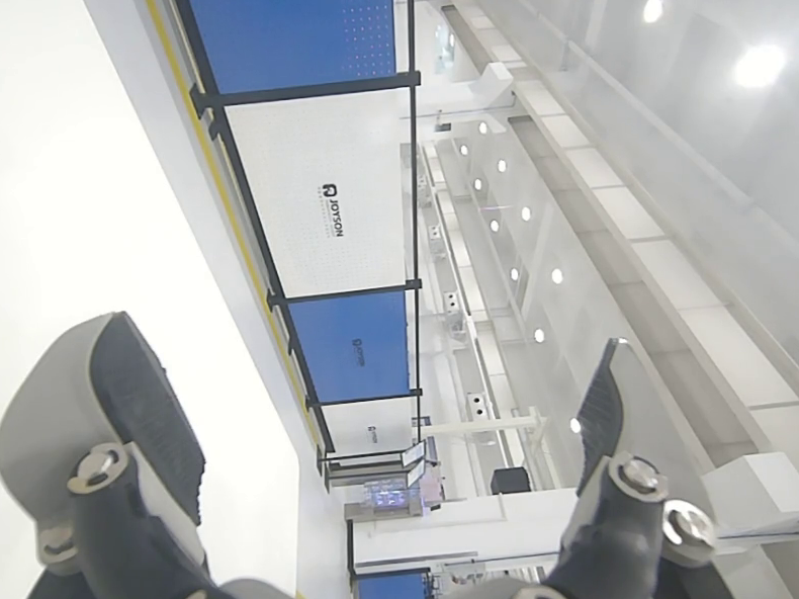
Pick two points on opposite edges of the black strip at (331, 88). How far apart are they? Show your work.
True span ≈ 100.1 cm
Edge pixels: (204, 103), (420, 78)
Span in the image = √((420 - 204)² + (103 - 78)²) = 217 px
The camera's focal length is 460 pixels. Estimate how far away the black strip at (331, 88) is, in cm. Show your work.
Depth = focal length × true span / span in the image = 460 × 100.1 / 217 = 212.2 cm
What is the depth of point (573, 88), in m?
4.909
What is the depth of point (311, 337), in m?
3.001
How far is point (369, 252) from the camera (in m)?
2.603
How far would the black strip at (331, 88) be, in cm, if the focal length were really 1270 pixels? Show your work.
Depth = focal length × true span / span in the image = 1270 × 100.1 / 217 = 585.8 cm
